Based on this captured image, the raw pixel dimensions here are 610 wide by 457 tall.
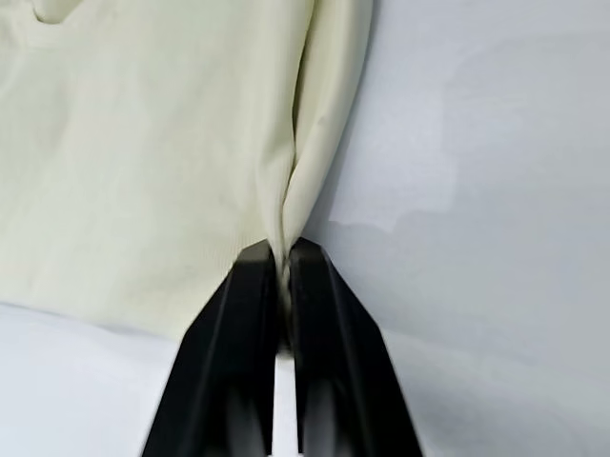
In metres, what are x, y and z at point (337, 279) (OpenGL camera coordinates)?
(0.008, -0.009, -0.071)

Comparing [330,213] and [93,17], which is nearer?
[330,213]

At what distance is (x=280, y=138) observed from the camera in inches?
3.76

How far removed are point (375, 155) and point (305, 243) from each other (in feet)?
0.12

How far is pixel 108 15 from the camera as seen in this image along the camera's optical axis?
15.1cm

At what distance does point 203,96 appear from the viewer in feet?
0.38

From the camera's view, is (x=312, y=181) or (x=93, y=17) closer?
(x=312, y=181)

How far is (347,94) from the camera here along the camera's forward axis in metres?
0.09

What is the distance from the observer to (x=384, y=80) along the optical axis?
9.4cm

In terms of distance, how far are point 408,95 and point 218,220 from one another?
0.08 meters

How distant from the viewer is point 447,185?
3.41 inches

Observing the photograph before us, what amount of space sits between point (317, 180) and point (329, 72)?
0.115 ft

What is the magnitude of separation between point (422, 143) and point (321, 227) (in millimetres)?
41

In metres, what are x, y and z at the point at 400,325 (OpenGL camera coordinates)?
(0.029, -0.025, -0.088)

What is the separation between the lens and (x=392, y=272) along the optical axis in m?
0.09

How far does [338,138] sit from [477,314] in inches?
2.65

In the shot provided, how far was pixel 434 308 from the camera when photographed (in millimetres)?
85

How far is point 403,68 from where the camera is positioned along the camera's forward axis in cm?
9.3

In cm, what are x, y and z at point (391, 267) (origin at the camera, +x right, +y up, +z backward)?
(2.7, -0.8, -9.0)
